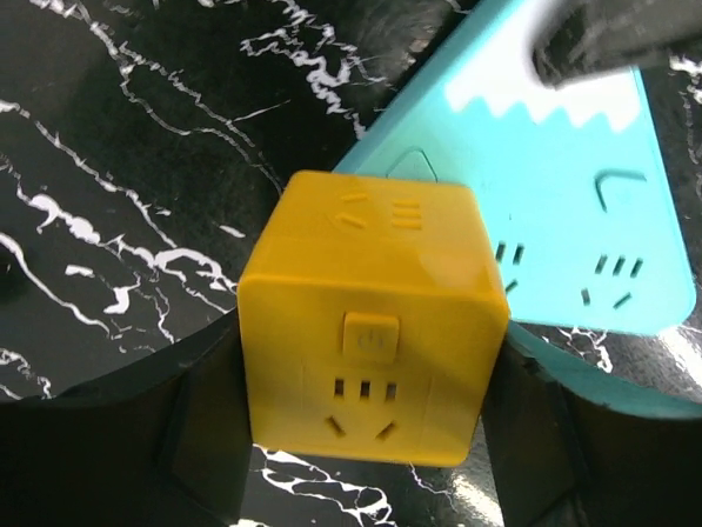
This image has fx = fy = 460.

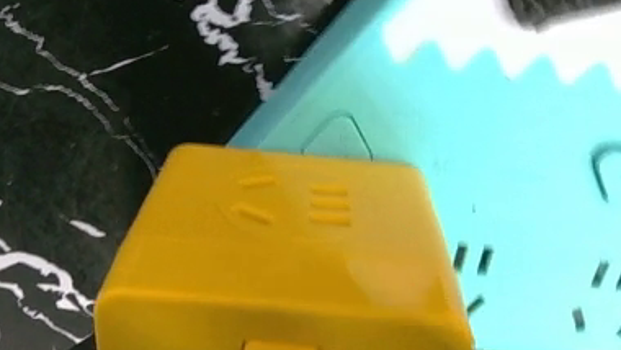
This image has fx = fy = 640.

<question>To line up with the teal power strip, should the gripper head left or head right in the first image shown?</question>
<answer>Right</answer>
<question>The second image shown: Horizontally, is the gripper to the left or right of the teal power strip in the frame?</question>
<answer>Left</answer>
